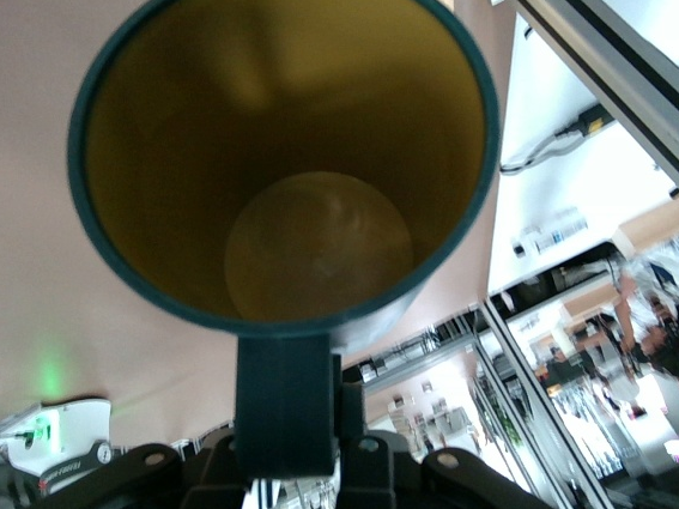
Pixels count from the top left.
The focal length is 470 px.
**What's the distance to the spot at (262, 355) from the camera position? Answer in a sentence.**
The spot at (262, 355) has a depth from the camera of 9.8 centimetres.

**Not the pixel distance, the real one: how far is the spot at (604, 19) from the spot at (58, 243)? Answer in a sentence.**
Measured point to point, the spot at (604, 19) and the spot at (58, 243) are 61.7 centimetres apart.

**How much extra depth does the spot at (630, 114) have over the spot at (343, 486)? Answer in a sentence.**
The spot at (630, 114) is farther from the camera than the spot at (343, 486) by 27.0 centimetres.

**The spot at (604, 19): more than 20 centimetres from the lens or not? Write 1 for yes and 0 for no.**
1

**Roughly how far is the spot at (48, 89) from the spot at (671, 7) in the actual scene? Answer in a sentence.**
The distance separating the spot at (48, 89) and the spot at (671, 7) is roughly 78.6 centimetres.

**The spot at (343, 486) from the spot at (630, 114), distance? Answer in a sentence.**
The distance of the spot at (343, 486) from the spot at (630, 114) is about 39.0 centimetres.

**What's the camera depth reading for the spot at (58, 243)? Answer in a sentence.**
The depth of the spot at (58, 243) is 55.8 centimetres.

